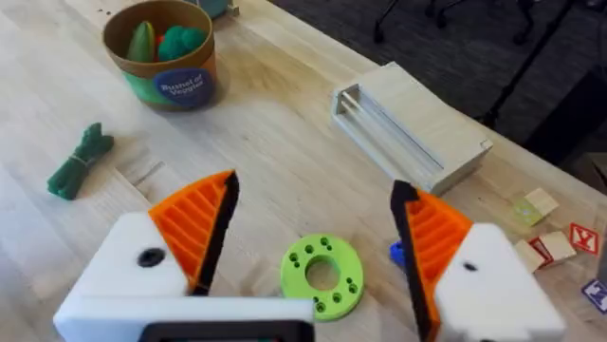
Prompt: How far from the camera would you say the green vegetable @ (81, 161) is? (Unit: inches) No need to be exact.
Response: Approximately 17 in

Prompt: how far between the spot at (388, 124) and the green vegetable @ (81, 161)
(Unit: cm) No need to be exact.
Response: Approximately 39 cm

